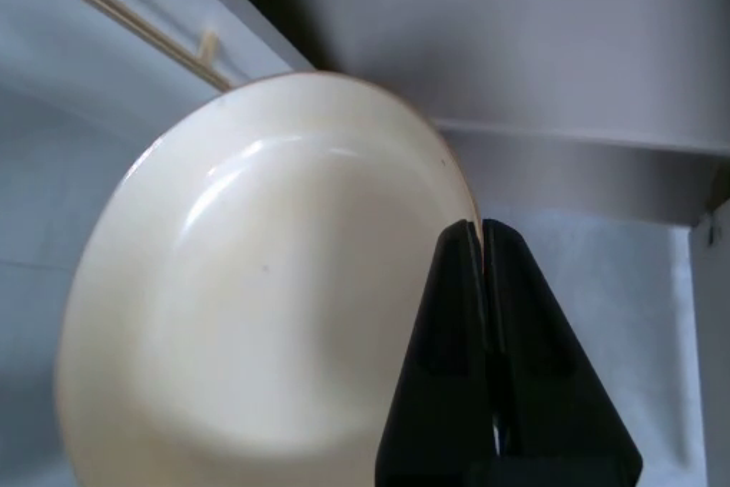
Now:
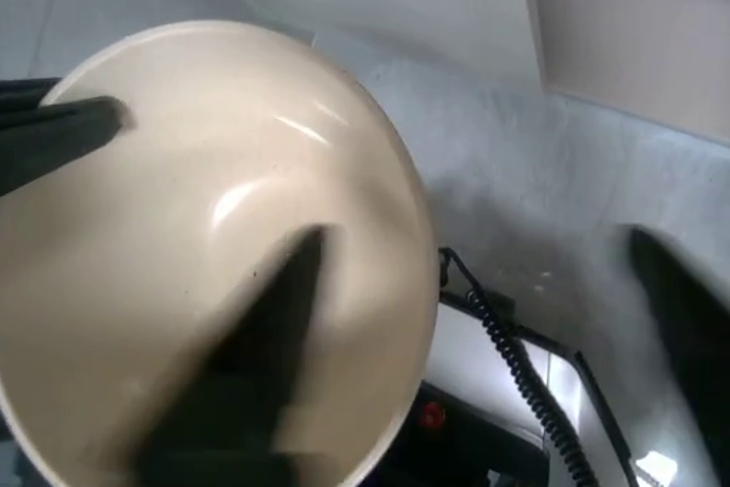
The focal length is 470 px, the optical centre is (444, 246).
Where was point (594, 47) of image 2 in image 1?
[467, 163]
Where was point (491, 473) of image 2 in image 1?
out of view
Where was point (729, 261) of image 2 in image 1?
[616, 304]
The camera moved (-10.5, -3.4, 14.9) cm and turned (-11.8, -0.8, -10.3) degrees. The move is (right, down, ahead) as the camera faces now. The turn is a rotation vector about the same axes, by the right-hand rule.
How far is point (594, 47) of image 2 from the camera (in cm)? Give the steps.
In image 1: (467, 163)
Lens distortion: small
Without the rotation = (467, 163) rotated by (11.8, 0.8, 10.3) degrees = (500, 65)
Disparity in x = 500 - 594 = -94 px
Pixels from centre = 500 - 444 = 56 px
Depth = (focal length * move right - pixels from centre * move ahead) / disparity = (470 * (-10.5) - 56 * 14.9) / (-94) = (-4935 - 834.4) / (-94) = -5769.4 / (-94) = 61.4 cm
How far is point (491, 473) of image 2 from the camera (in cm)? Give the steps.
In image 1: out of view, so can't triangulate
Estimated depth ≈ 49.8 cm
